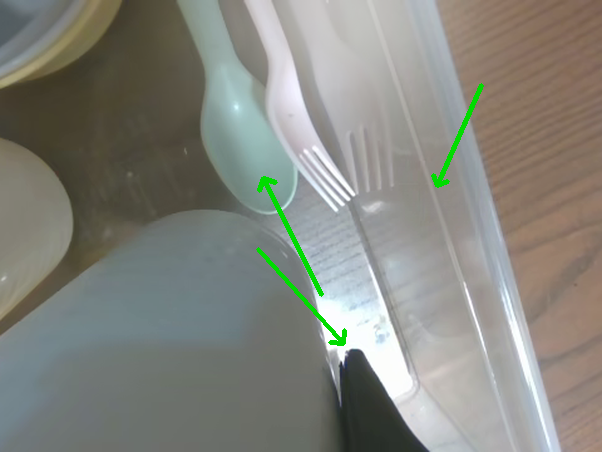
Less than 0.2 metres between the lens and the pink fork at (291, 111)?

yes

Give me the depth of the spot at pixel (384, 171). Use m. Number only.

0.174

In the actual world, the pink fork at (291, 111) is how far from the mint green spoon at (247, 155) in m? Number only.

0.024

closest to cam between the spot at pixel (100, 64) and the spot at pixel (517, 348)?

spot at pixel (100, 64)

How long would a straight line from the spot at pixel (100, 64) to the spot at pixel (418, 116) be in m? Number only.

0.126

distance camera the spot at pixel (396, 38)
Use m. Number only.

0.163

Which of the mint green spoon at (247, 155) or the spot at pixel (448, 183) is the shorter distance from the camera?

mint green spoon at (247, 155)

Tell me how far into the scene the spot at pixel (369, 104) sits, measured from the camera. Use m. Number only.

0.168

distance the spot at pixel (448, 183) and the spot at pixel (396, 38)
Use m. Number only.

0.065

